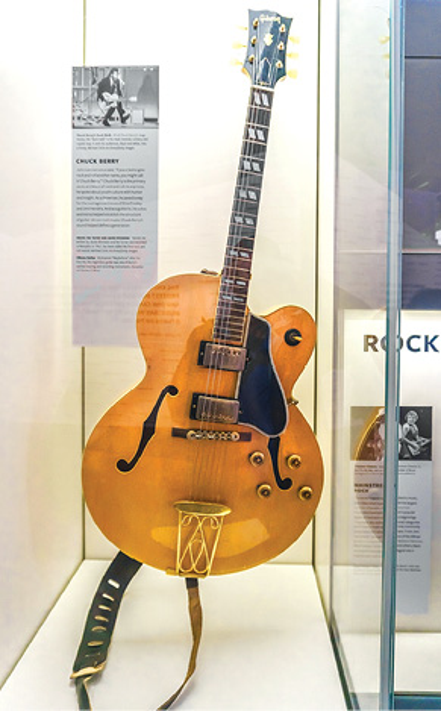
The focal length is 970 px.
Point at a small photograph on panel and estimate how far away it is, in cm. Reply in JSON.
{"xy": [115, 97], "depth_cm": 173.4}
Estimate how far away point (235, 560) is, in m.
1.742
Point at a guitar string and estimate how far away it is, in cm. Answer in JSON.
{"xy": [225, 288], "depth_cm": 169.6}
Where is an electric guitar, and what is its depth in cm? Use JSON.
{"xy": [215, 397], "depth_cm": 170.9}
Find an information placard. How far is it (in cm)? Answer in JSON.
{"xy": [112, 200], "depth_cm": 174.2}
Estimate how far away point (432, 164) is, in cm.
178.7
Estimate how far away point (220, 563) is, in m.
1.738
